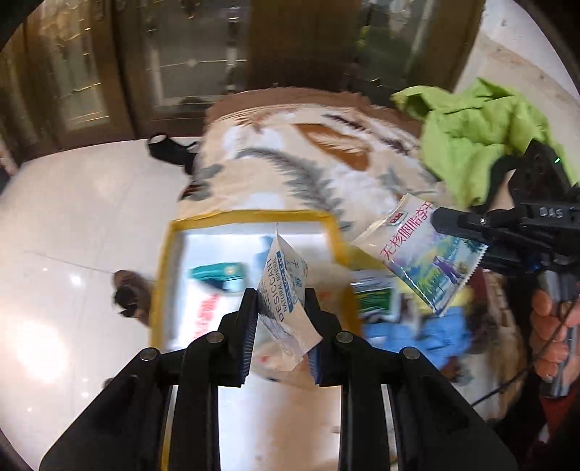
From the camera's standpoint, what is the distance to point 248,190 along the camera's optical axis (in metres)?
0.305

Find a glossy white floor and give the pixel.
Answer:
[72,217]

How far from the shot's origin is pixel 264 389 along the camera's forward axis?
0.181 m

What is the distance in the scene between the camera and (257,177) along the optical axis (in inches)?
12.58

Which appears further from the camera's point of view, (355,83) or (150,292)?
(355,83)

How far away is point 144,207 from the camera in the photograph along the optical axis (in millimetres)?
778

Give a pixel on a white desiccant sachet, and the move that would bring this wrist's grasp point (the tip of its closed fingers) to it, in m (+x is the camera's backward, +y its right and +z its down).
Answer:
[284, 290], offset (0.037, 0.003, -0.012)

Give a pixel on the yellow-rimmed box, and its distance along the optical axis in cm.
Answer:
(250, 217), 24.0 cm

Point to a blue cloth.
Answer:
[416,333]

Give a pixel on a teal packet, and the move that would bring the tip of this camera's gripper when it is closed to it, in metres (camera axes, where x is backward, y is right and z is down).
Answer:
(217, 272), offset (-0.091, -0.063, 0.002)

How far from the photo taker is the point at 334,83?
816 mm

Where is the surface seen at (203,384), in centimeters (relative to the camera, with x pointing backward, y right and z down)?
(-5.3, -2.2, 4.4)

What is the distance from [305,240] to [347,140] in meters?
0.236

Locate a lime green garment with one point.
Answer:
(478, 130)

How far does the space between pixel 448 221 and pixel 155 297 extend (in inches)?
10.06

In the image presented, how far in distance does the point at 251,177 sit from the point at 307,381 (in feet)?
0.899

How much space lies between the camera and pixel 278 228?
258 millimetres

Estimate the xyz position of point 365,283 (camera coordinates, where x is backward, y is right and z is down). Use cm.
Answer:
(-24.3, 10.1, 5.3)

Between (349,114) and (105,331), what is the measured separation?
94.8cm

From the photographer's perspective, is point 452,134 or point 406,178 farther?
point 452,134

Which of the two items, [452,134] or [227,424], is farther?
[452,134]

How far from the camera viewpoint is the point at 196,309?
0.204 meters

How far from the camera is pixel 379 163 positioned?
0.357m
